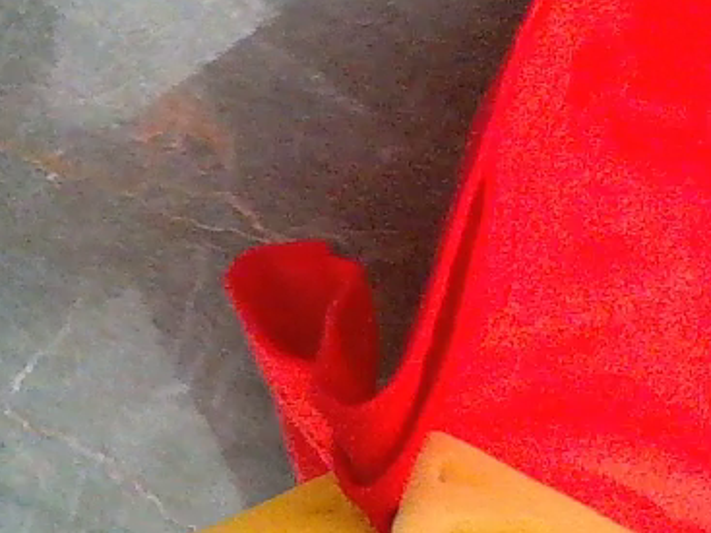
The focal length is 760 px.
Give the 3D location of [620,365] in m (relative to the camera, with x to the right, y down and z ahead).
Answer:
(0.067, 0.025, 0.193)

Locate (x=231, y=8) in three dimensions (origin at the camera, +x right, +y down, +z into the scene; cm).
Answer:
(-2.4, -5.0, 14.4)

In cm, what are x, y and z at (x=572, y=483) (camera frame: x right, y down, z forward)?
(5.3, 5.3, 19.0)

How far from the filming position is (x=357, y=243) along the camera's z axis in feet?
0.557

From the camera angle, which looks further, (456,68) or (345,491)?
(456,68)

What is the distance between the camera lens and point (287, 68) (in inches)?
5.99

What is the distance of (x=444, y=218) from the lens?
178mm

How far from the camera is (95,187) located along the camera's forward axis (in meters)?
0.142

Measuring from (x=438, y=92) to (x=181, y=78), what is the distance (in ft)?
0.190

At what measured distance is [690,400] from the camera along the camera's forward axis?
201mm

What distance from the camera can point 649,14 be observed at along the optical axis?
184 millimetres

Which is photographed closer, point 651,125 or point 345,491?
point 345,491

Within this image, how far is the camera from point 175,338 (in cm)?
15.8

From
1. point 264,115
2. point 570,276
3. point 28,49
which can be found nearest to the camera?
point 28,49

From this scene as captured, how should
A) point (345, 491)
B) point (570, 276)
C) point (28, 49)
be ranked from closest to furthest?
1. point (345, 491)
2. point (28, 49)
3. point (570, 276)

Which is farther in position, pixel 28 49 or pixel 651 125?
pixel 651 125

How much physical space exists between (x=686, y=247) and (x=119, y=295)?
0.140 meters

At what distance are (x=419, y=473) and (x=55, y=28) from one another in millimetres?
99

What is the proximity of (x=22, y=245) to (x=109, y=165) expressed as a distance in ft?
0.069

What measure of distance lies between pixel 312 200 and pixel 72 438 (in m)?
0.067

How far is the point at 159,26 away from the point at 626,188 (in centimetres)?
11.8

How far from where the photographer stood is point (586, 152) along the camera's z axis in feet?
0.604

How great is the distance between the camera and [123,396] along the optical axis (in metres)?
0.156
